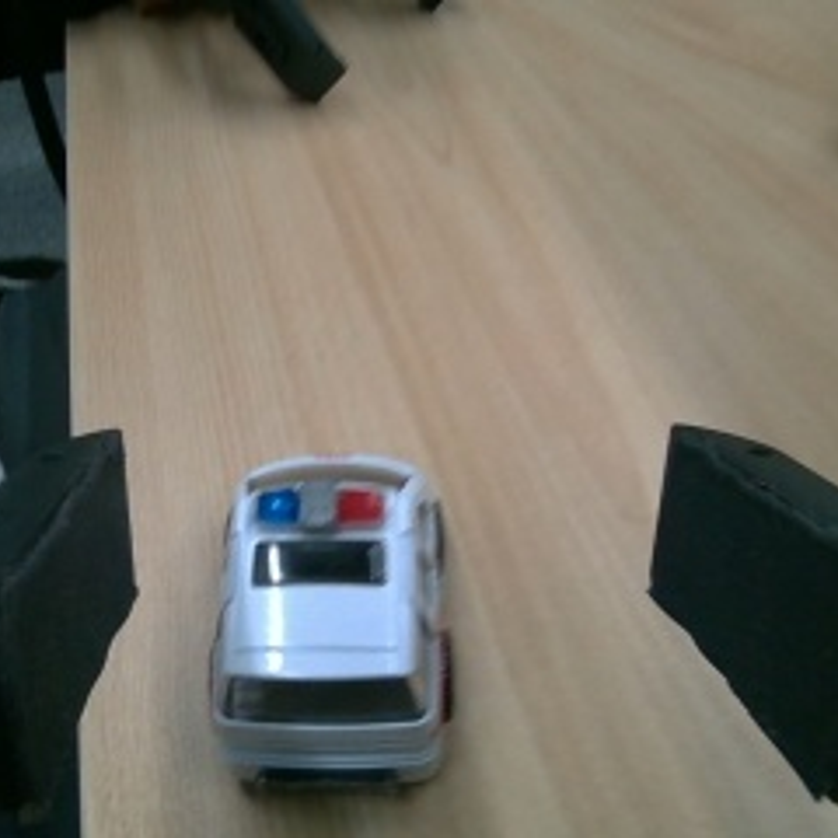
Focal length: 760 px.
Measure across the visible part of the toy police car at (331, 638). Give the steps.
True size ≈ 5.5 cm
Endpoints: (331, 459), (331, 776)
Size in the image = 776 - 459 = 317 px
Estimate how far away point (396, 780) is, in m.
0.125
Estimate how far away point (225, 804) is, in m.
0.133
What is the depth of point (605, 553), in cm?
15.8
